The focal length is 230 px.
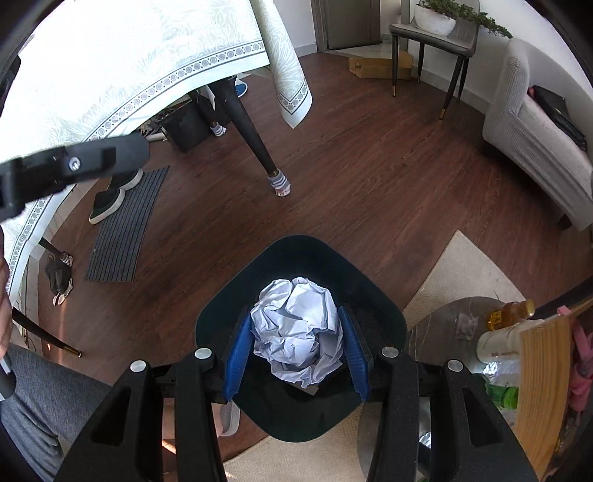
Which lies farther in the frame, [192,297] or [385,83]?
[385,83]

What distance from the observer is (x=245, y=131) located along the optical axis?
486mm

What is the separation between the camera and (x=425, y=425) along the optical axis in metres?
0.271

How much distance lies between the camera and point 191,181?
2.667ft

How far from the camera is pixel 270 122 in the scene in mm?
926

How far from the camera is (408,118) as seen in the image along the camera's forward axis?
0.844 meters

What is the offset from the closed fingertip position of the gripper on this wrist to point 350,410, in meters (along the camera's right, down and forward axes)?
(0.060, 0.143, 0.074)

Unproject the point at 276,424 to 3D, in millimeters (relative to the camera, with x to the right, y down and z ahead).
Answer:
(-24, 217, 222)

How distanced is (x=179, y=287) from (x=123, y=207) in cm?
60.4

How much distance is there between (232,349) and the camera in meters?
0.080

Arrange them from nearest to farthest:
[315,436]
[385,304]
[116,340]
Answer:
[315,436]
[385,304]
[116,340]

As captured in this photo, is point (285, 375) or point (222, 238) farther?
point (222, 238)

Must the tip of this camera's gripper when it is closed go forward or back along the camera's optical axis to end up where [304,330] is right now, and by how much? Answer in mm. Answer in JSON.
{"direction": "back", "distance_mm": 29}

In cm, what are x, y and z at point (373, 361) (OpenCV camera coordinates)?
(2.8, 4.0, 7.2)

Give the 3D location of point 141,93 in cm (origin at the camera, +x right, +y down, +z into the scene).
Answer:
(-22.9, -23.2, 21.8)

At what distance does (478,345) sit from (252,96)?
4.867ft

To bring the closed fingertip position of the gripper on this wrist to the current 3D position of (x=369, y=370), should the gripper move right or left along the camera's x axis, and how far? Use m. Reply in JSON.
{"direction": "right", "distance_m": 0.025}

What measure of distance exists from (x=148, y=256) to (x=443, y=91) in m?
1.852

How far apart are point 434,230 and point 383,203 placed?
0.178 meters

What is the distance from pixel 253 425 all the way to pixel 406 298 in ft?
1.621

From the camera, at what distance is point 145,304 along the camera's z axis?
0.605m

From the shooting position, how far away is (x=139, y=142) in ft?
0.252

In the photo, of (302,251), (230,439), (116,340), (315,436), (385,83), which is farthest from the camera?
(385,83)

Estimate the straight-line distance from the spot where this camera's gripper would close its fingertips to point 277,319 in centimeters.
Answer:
2.8

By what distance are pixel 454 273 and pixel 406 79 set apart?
1340 mm

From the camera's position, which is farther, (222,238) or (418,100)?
(418,100)

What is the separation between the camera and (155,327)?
56.9cm
